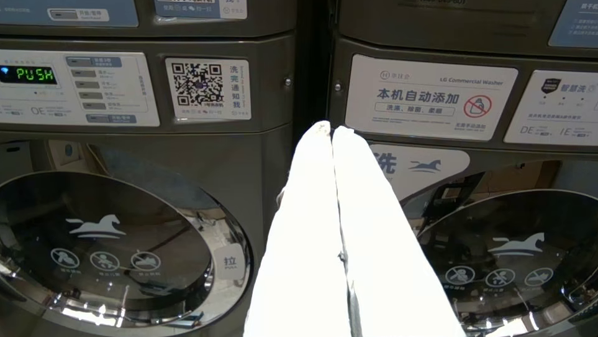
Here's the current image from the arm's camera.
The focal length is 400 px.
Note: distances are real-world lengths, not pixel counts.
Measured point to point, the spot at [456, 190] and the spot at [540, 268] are 0.289 m apart.
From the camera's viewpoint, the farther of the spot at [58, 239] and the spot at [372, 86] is the spot at [58, 239].
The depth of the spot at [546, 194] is 0.631 m.
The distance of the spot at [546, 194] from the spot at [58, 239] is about 0.819 m.
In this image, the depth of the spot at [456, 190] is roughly 0.619 m.
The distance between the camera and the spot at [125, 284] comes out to 0.804 m.
